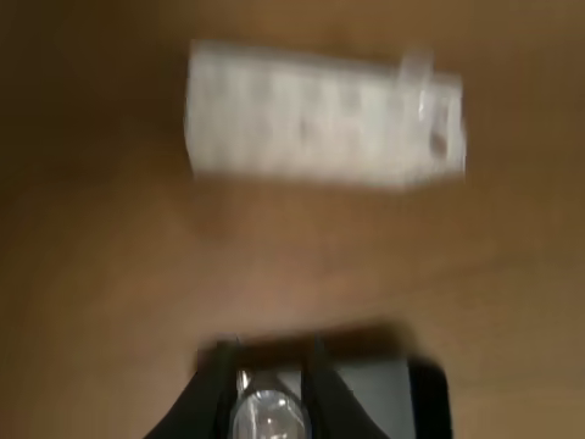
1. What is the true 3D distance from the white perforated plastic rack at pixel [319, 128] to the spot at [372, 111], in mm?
36 mm
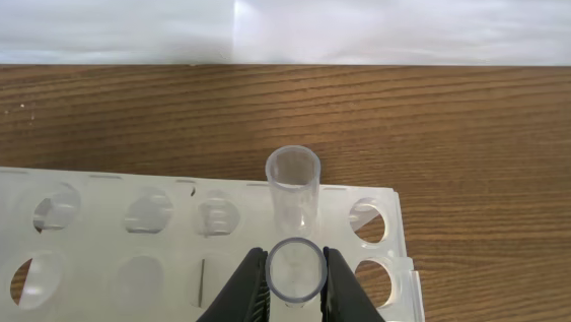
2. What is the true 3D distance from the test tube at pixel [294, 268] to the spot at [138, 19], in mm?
216 mm
